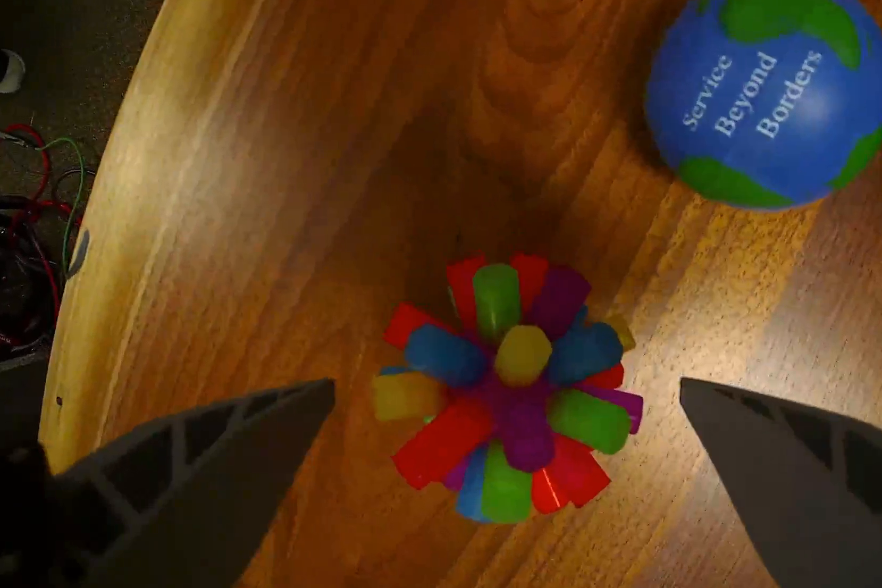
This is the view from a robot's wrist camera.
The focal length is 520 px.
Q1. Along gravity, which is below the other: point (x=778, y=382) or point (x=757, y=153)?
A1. point (x=778, y=382)

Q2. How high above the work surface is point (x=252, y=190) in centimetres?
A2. 0.0

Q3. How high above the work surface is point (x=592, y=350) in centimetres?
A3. 5.4

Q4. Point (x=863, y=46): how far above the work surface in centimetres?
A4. 6.2

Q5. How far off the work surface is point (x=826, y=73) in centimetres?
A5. 6.4

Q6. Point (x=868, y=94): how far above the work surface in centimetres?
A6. 6.0

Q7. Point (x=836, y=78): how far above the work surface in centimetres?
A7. 6.4

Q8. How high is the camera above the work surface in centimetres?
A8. 17.9

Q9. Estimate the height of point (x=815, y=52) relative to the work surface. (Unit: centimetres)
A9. 6.4

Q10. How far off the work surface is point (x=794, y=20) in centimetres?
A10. 6.3

